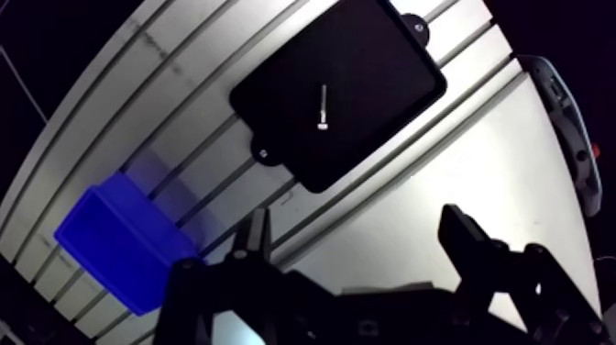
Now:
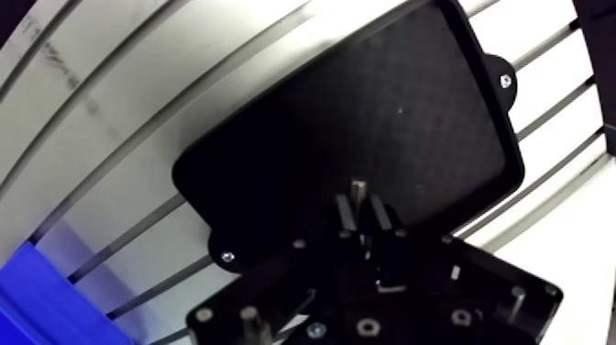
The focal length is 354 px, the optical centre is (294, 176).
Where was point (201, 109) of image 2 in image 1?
[243, 63]
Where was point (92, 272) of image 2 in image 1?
[167, 186]
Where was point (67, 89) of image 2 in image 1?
[159, 59]
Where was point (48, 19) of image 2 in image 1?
[145, 19]
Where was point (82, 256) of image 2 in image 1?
[162, 174]
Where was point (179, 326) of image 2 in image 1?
[230, 223]
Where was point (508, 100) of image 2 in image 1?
[423, 40]
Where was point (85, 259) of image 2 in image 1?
[164, 176]
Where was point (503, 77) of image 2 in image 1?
[417, 25]
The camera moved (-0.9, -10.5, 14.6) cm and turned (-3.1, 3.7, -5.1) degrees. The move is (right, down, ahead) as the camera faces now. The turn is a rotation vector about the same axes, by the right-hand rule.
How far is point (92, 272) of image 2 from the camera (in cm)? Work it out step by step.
Same point in image 1: (167, 186)
Lens distortion: too large to triangulate
Depth by eye ≈ 25.3 cm
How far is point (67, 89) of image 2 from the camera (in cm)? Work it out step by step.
Same point in image 1: (159, 59)
Lens distortion: too large to triangulate
Depth by eye ≈ 19.3 cm
